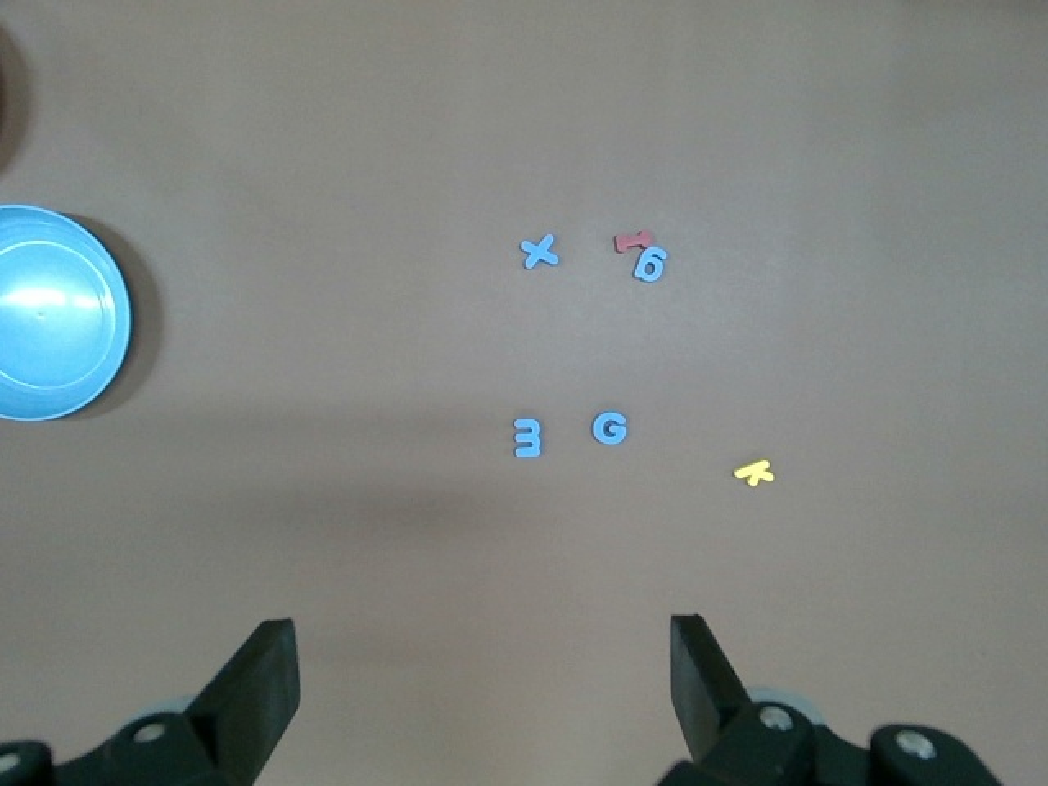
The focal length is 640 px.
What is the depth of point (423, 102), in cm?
59.0
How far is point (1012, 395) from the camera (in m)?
0.610
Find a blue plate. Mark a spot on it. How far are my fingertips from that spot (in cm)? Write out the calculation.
Where the fingertips would meet: pixel (486, 626), depth: about 16.4 cm
Blue plate: pixel (63, 293), depth: about 59.8 cm
Ahead = object depth - fingertip depth = 59.8 - 16.4 = 43.4 cm
Right of the fingertips: about -43.3 cm
Down from the fingertips: about -15.7 cm
Straight-line distance = sqrt(ahead^2 + right^2 + down^2) = sqrt(43.4^2 + (-43.3)^2 + (-15.7)^2) = 63.3 cm
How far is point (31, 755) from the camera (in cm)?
9.7
